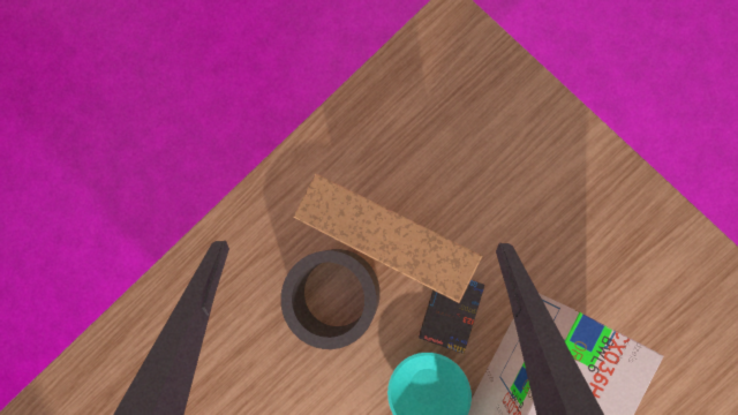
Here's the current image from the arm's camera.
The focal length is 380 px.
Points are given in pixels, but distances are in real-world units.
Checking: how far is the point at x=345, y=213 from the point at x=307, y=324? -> 223 mm
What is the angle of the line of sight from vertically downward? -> 7°
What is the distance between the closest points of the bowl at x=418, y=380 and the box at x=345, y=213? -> 85 mm
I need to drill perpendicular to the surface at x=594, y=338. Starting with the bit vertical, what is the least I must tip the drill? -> 0°
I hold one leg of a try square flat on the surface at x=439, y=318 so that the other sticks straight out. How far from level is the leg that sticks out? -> 90°
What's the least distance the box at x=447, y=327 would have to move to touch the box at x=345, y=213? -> 4 mm
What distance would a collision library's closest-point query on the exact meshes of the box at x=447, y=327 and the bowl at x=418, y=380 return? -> 13 mm
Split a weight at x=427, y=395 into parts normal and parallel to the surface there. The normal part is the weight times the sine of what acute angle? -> 90°
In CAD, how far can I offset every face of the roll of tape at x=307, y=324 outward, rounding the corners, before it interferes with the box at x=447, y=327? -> 52 mm
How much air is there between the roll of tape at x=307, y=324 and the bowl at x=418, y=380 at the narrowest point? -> 50 mm
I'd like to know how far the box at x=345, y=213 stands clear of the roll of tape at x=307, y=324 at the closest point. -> 25 mm
